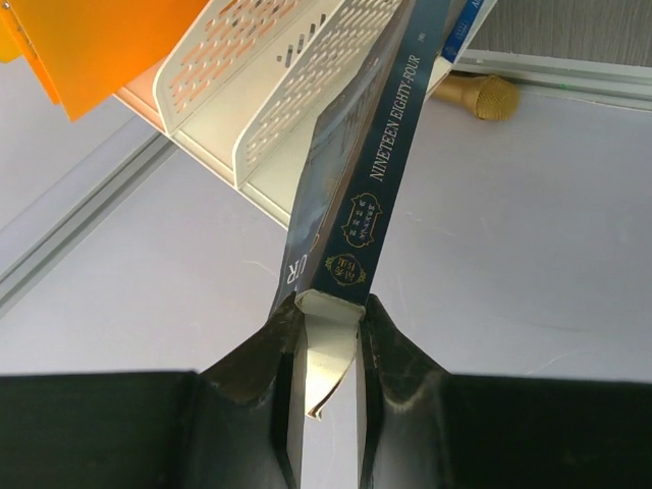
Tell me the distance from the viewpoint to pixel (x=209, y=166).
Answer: 40.6 cm
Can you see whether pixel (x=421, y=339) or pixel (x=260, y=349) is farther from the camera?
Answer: Pixel (x=421, y=339)
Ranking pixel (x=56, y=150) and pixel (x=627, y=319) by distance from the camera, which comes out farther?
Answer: Pixel (x=56, y=150)
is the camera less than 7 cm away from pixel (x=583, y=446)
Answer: Yep
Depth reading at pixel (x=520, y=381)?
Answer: 3.3 cm
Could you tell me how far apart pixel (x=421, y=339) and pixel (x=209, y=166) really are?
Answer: 24.7 cm
